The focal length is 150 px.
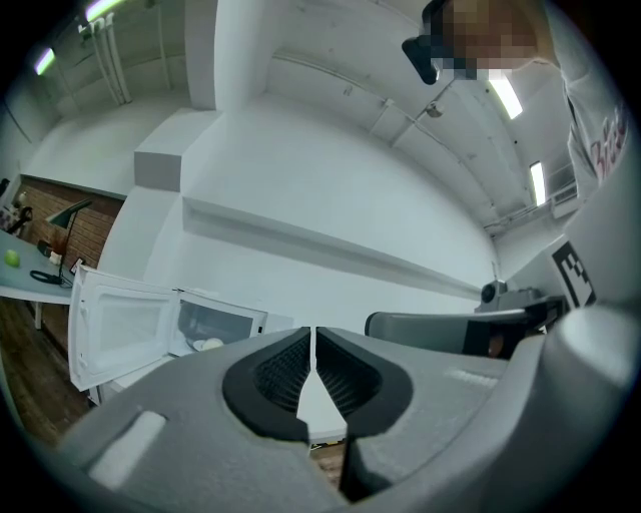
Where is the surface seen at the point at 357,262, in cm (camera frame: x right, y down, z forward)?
(29.2, 5.9, 112.9)

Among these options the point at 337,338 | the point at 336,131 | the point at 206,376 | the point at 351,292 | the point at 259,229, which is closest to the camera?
the point at 206,376

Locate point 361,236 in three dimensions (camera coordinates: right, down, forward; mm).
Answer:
(290, -119, 1008)

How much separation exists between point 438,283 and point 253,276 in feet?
6.048

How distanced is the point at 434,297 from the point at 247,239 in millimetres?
1827

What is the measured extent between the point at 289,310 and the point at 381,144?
2.076 meters

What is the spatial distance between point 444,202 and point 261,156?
238.5 cm

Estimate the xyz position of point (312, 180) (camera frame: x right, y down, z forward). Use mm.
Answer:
(-40, -522, 1008)

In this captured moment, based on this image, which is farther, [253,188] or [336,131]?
[336,131]

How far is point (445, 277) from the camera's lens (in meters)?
1.346

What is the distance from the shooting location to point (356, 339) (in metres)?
0.086

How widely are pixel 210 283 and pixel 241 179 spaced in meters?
0.649

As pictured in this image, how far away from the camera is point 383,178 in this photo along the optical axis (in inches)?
52.39

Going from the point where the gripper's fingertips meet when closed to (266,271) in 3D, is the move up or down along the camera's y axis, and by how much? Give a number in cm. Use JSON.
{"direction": "down", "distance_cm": 4.9}

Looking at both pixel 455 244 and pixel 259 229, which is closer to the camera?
pixel 259 229

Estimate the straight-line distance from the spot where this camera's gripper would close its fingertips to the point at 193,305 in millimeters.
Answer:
605

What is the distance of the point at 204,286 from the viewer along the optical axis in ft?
2.433

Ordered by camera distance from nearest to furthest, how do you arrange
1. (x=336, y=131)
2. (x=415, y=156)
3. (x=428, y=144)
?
(x=336, y=131), (x=428, y=144), (x=415, y=156)

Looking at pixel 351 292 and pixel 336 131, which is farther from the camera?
pixel 336 131

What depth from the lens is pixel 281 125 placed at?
1087 mm

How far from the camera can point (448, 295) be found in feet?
4.815

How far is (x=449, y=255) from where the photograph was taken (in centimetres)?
141.8

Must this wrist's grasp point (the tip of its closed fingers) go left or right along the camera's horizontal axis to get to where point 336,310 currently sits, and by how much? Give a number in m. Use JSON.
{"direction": "right", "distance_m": 0.108}

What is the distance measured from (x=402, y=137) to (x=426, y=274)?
167.4cm

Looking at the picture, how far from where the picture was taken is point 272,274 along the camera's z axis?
35.40 inches

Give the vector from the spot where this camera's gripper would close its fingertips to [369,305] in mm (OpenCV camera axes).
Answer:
(368, 326, 954)

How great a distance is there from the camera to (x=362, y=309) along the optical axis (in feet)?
3.400
